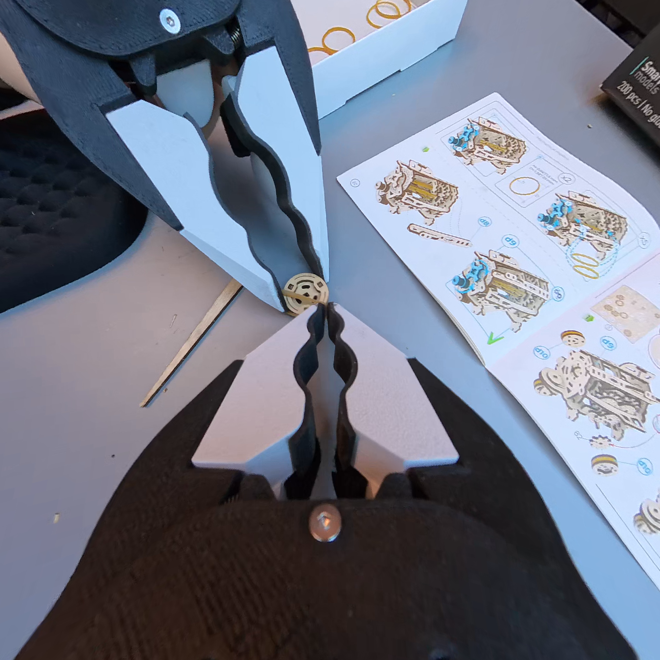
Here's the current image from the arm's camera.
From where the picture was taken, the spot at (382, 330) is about 16 centimeters away.
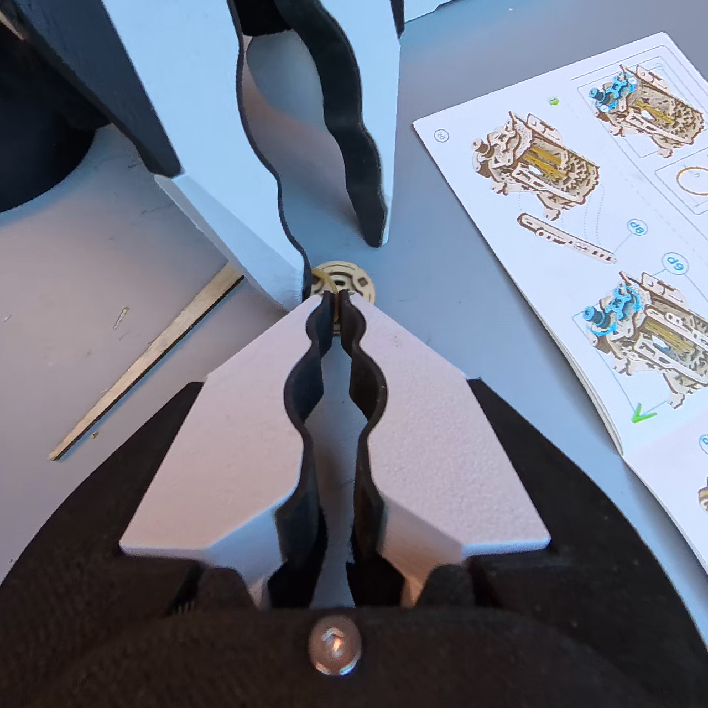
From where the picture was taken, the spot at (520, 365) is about 17 centimeters away.
